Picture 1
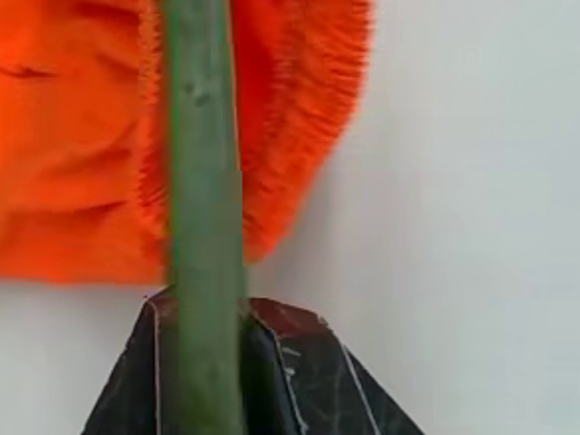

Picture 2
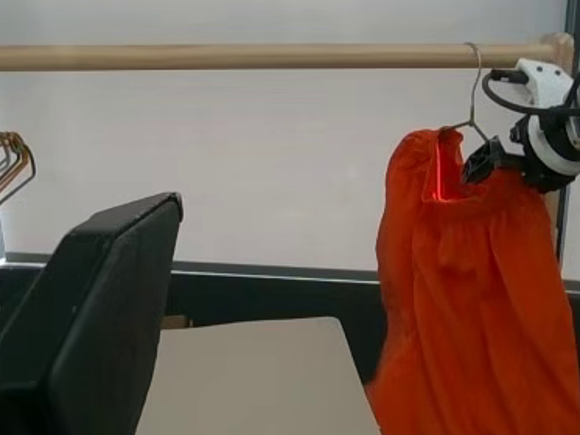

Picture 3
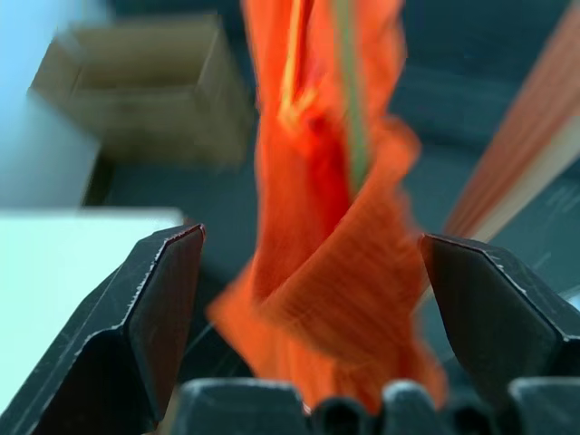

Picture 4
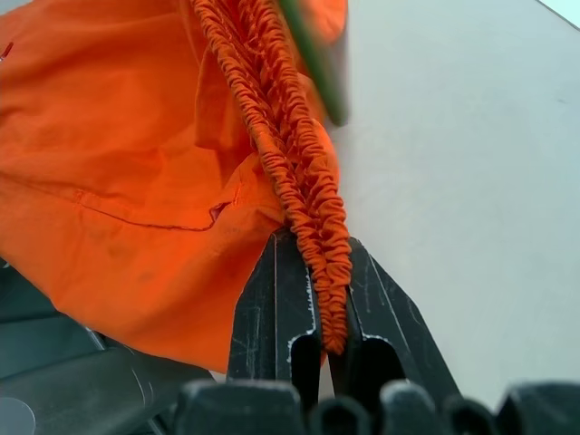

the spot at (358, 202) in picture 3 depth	9.0 cm
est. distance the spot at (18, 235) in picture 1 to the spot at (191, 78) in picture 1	15.5 cm
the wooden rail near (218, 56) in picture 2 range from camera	64.8 cm
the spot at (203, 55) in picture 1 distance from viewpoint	7.1 cm
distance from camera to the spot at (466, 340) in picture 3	8.3 cm
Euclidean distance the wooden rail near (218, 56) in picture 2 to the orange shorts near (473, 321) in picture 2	38.4 cm
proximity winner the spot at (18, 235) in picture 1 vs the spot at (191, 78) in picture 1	the spot at (191, 78) in picture 1
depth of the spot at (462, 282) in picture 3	8.5 cm
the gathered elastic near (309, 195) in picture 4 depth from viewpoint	7.4 cm
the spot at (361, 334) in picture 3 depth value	10.1 cm
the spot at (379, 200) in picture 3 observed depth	9.1 cm
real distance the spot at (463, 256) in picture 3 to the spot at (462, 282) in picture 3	0.6 cm
